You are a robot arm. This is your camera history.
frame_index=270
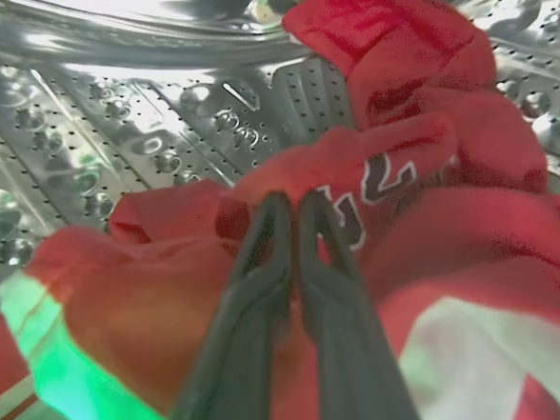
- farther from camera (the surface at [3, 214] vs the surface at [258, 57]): The surface at [258, 57]
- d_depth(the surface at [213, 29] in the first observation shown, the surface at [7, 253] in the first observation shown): 9.7cm
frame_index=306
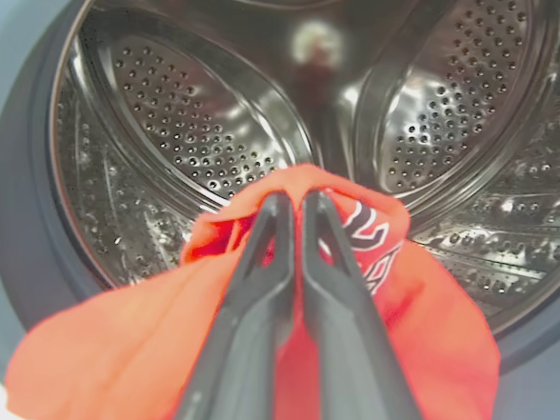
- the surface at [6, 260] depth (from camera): 19.3cm
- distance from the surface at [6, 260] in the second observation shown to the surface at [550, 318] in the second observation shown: 28.4cm
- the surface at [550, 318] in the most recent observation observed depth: 27.2cm
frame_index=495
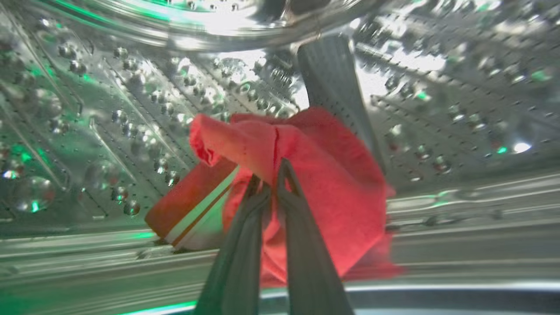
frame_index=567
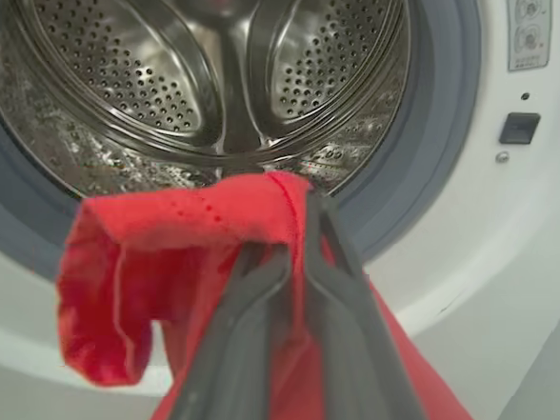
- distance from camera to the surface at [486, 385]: 44.5cm
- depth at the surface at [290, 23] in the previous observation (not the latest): 28.7cm
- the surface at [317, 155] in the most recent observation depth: 66.6cm
